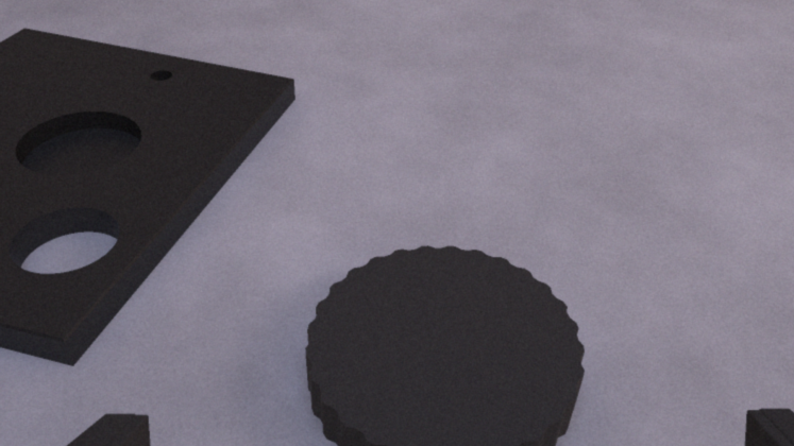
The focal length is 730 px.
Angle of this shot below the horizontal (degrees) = 40
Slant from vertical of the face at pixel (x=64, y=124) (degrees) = 0
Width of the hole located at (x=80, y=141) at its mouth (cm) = 3
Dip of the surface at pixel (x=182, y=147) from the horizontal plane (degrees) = 0
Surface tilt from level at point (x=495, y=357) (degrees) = 0
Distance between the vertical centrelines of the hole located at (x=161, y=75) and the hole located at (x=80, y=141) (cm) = 4
